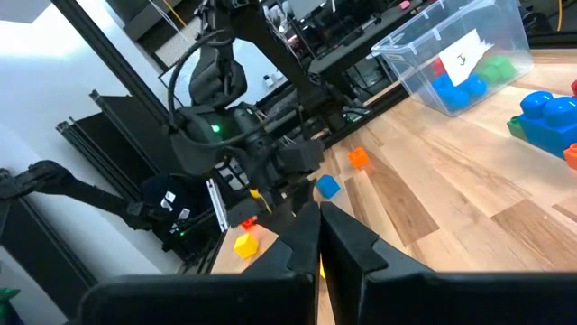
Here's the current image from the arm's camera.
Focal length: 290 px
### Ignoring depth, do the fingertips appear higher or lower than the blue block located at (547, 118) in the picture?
lower

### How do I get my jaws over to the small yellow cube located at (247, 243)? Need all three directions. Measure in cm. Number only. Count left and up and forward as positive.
(+9.5, -26.2, +34.5)

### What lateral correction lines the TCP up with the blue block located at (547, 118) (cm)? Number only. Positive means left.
-24.1

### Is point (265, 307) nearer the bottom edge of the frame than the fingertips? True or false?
true

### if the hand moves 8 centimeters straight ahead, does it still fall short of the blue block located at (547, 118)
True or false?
true

